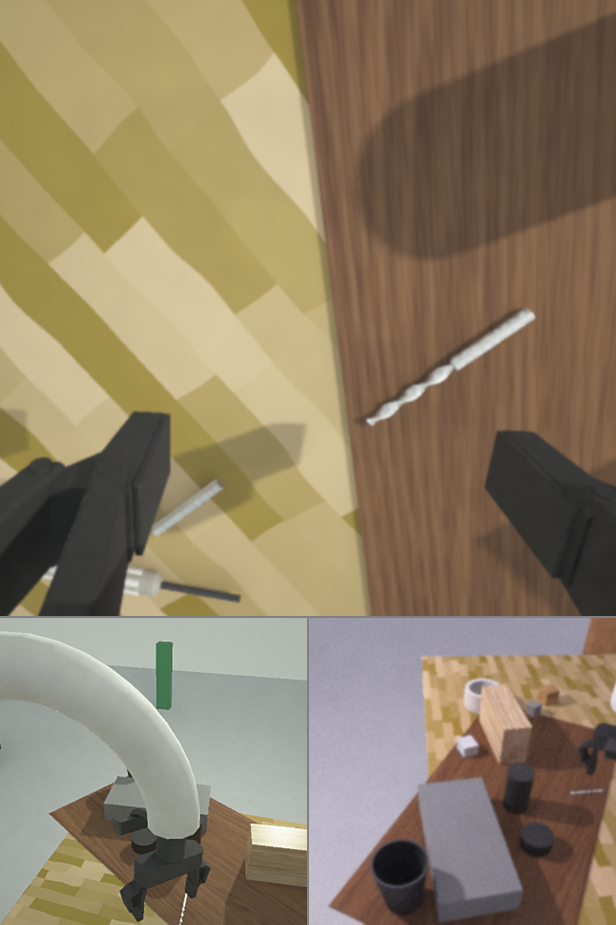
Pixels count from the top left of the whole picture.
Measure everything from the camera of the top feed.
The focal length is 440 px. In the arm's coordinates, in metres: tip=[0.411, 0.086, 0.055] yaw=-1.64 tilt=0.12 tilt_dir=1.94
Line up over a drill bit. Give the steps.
Drill bit: at (459, 360)
Where the gripper would land: (325, 372)
Offset right in the image ≈ 0.047 m
Offset up in the image ≈ 0.012 m
Image right, in the arm's axes = (cos(yaw), sin(yaw)) = (cos(-1.64), sin(-1.64)) = (-0.069, -0.998)
Image up, in the arm's axes = (-sin(yaw), cos(yaw)) = (0.998, -0.069)
Move = offset right × image right + offset up × image up = 0.047 × (-0.069, -0.998) + 0.012 × (0.998, -0.069) = (0.009, -0.048) m
New position = tip + move = (0.411, 0.086) + (0.009, -0.048) = (0.420, 0.038) m
Distance to move = √(0.009² + (-0.048)²) = 0.049 m
Already lined up (within 0.02 m)? 0.049 ≥ 0.02, so no
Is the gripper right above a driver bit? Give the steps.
Driver bit: at (188, 506)
Where the gripper would land: (325, 372)
Offset right in the image ≈ -0.055 m
Offset up in the image ≈ -0.073 m
Image right, in the arm's axes = (cos(yaw), sin(yaw)) = (cos(-1.64), sin(-1.64)) = (-0.069, -0.998)
Image up, in the arm's axes = (-sin(yaw), cos(yaw)) = (0.998, -0.069)
Move = offset right × image right + offset up × image up = -0.055 × (-0.069, -0.998) + (-0.073) × (0.998, -0.069) = (-0.069, 0.060) m
New position = tip + move = (0.411, 0.086) + (-0.069, 0.060) = (0.342, 0.146) m
Distance to move = √((-0.069)² + 0.060²) = 0.091 m
Lined up (within 0.02 m)? 0.091 ≥ 0.02, so no
